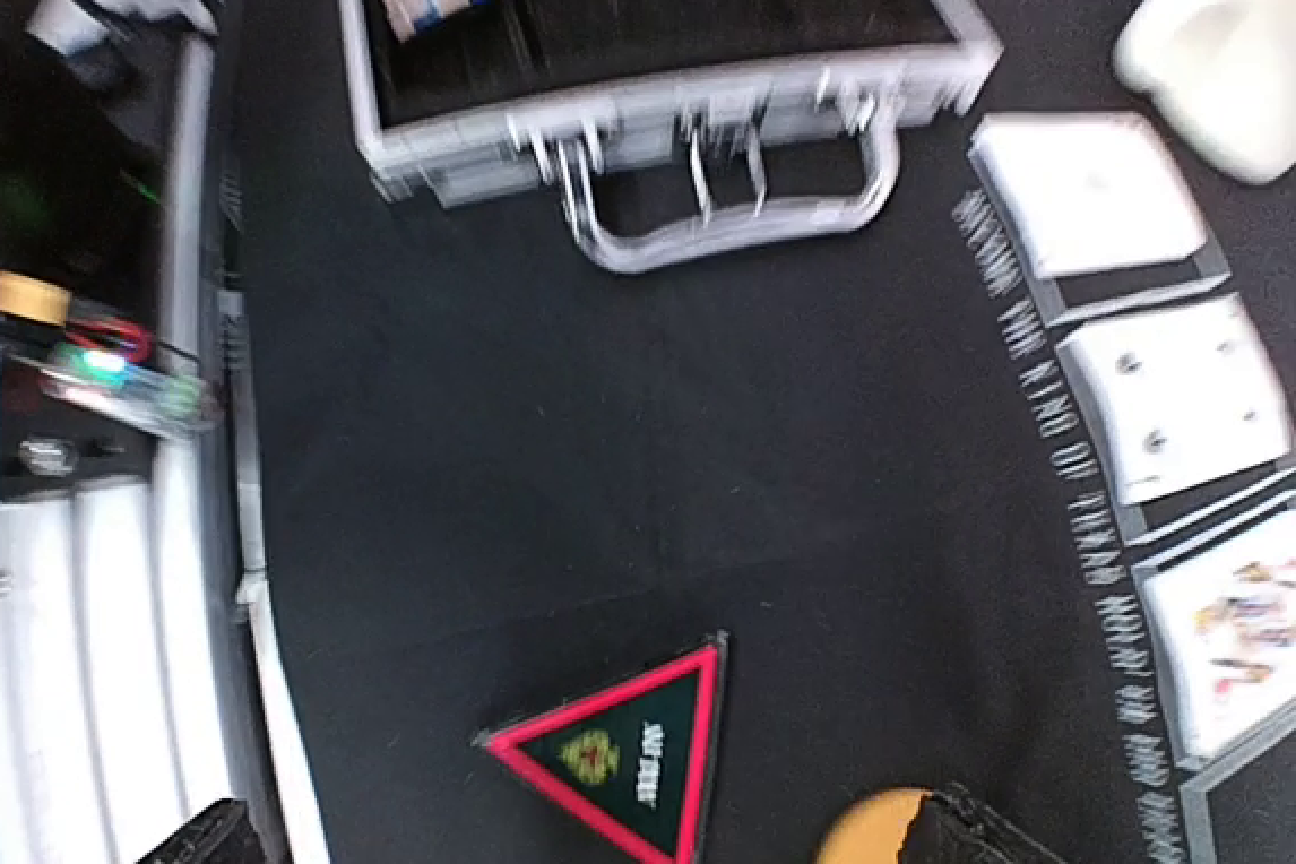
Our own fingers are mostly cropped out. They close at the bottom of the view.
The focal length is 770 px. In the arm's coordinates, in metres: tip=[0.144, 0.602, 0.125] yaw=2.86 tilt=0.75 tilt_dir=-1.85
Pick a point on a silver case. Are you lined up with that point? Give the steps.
Silver case: pixel (482, 143)
Where the gripper would land if lowered straight down: (588, 770)
Offset right in the picture ≈ -0.026 m
Offset up in the picture ≈ 0.167 m
Picture right, in the arm's axes = (cos(yaw), sin(yaw)) = (cos(2.86), sin(2.86)) = (-0.961, 0.278)
Picture up, in the arm's axes = (-sin(yaw), cos(yaw)) = (-0.278, -0.961)
Move = offset right × picture right + offset up × picture up = -0.026 × (-0.961, 0.278) + 0.167 × (-0.278, -0.961) = (-0.021, -0.168) m
New position = tip + move = (0.144, 0.602) + (-0.021, -0.168) = (0.123, 0.434) m
Length of the move = √((-0.021)² + (-0.168)²) = 0.169 m
Lined up (within 0.02 m)? 0.169 ≥ 0.02, so no
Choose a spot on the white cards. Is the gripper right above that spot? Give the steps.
White cards: pixel (1184, 390)
Where the gripper would land if lowered straight down: (588, 770)
Offset right in the picture ≈ 0.219 m
Offset up in the picture ≈ 0.104 m
Picture right, in the arm's axes = (cos(yaw), sin(yaw)) = (cos(2.86), sin(2.86)) = (-0.961, 0.278)
Picture up, in the arm's axes = (-sin(yaw), cos(yaw)) = (-0.278, -0.961)
Move = offset right × picture right + offset up × picture up = 0.219 × (-0.961, 0.278) + 0.104 × (-0.278, -0.961) = (-0.239, -0.039) m
New position = tip + move = (0.144, 0.602) + (-0.239, -0.039) = (-0.095, 0.563) m
Length of the move = √((-0.239)² + (-0.039)²) = 0.242 m
Lined up (within 0.02 m)? 0.242 ≥ 0.02, so no
